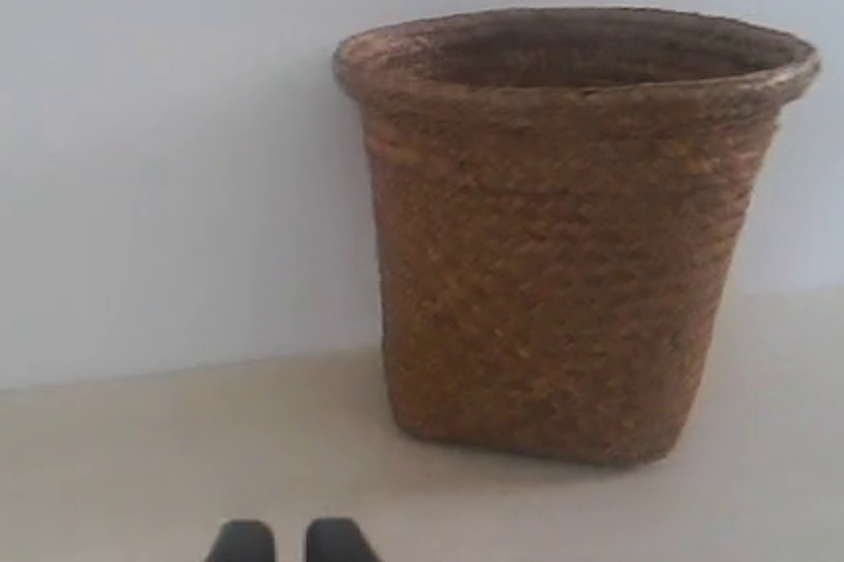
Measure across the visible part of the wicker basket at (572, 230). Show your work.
Physical size ≈ 28.5 cm
Opposite edges: (576, 8), (576, 462)
Apparent size = 462 - 8 = 454 px
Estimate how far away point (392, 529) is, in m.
0.51
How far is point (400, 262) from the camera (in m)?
0.54
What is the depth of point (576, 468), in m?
0.55
